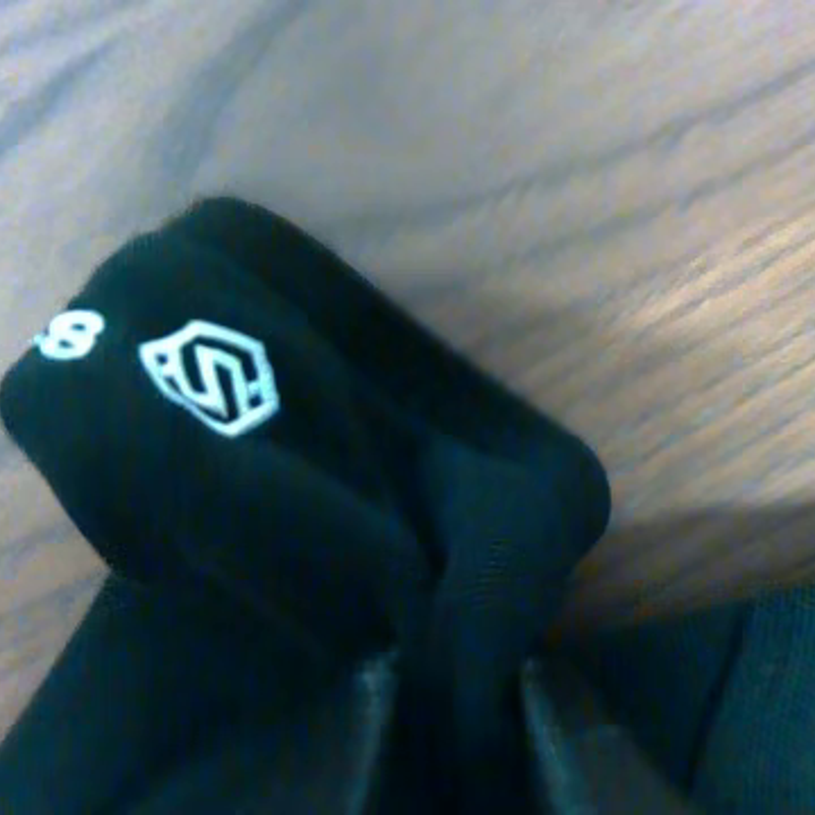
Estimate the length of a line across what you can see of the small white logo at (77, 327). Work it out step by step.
Physical span ≈ 1.0 cm
Endpoints: (51, 357), (93, 310)
Span in pixels = √((93 - 51)² + (357 - 310)²) = 63 px
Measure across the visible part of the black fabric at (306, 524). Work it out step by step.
Physical span ≈ 8.6 cm
Endpoints: (62, 502), (585, 549)
Span in pixels = √((585 - 62)² + (549 - 502)²) = 525 px
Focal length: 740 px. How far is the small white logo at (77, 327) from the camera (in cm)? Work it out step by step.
Depth = focal length · physical span / span in pixels = 740 · 1.0 / 63 = 11.7 cm
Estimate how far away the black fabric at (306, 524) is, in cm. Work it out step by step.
Depth = focal length · physical span / span in pixels = 740 · 8.6 / 525 = 12.1 cm
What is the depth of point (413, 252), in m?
0.130
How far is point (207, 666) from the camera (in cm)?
11.8
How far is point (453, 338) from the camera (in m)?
0.127
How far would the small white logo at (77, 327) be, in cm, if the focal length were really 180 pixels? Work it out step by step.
Depth = focal length · physical span / span in pixels = 180 · 1.0 / 63 = 2.9 cm
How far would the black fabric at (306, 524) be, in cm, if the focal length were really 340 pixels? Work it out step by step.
Depth = focal length · physical span / span in pixels = 340 · 8.6 / 525 = 5.6 cm
